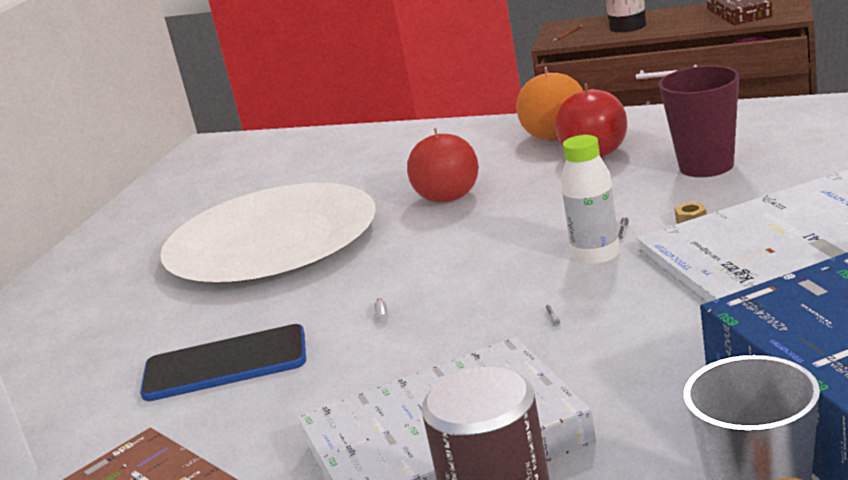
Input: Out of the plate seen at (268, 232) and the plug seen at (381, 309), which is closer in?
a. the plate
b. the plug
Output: b
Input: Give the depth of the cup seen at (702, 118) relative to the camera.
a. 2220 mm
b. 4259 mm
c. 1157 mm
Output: c
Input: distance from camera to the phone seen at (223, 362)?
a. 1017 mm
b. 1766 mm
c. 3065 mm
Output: a
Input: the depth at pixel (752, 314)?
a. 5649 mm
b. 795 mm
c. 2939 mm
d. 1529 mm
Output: b
